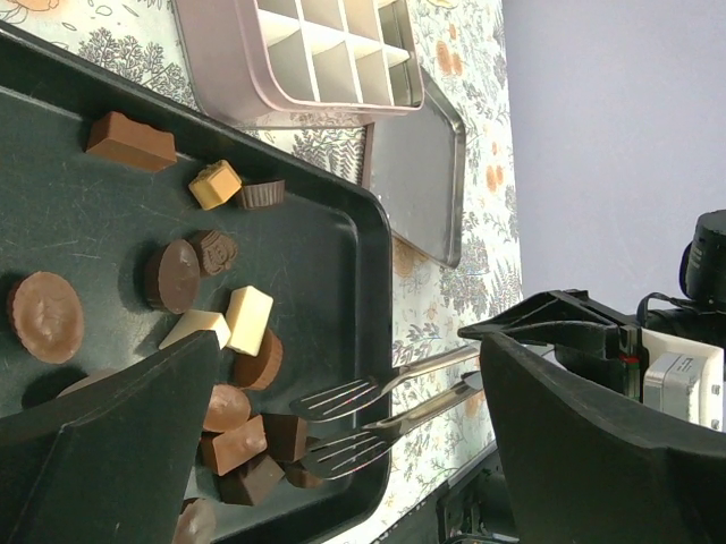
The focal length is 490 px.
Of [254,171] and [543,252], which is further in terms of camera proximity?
[543,252]

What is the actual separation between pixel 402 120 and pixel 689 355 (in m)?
0.316

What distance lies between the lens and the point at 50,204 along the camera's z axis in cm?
20.7

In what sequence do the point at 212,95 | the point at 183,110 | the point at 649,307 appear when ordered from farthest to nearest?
the point at 649,307 → the point at 212,95 → the point at 183,110

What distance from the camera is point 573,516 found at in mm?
86

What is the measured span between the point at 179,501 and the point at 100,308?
0.136m

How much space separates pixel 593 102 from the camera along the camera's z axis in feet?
2.522

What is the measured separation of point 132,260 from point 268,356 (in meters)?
0.090

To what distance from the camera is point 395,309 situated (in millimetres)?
444

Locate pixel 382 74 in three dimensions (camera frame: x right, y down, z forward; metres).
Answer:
(0.014, -0.143, 0.354)

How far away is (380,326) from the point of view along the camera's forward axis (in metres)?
0.387

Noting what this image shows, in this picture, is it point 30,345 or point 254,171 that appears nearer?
point 30,345

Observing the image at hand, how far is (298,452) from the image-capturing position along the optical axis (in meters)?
0.291

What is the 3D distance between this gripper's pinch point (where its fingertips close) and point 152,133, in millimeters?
152

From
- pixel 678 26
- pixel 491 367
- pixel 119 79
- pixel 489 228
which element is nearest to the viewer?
pixel 491 367

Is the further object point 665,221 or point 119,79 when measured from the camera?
point 665,221

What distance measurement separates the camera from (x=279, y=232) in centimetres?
32.4

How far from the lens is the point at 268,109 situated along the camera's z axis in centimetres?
26.2

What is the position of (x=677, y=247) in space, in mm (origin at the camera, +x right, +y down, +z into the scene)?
(459, -35, 710)

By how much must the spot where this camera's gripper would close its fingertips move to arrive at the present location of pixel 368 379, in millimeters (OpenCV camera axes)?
(7, 50, 172)

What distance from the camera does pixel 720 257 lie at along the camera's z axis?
31.6cm

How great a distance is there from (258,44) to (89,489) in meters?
0.224

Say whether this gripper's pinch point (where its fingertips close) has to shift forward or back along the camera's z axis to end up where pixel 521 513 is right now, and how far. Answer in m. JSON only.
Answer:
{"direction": "back", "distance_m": 0.037}

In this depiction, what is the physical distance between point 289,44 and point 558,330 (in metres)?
0.252

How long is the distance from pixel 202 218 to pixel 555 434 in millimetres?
229

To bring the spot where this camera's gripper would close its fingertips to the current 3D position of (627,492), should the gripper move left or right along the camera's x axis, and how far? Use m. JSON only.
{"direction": "right", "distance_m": 0.042}

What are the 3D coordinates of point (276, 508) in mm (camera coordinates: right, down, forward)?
(-55, 149, 302)
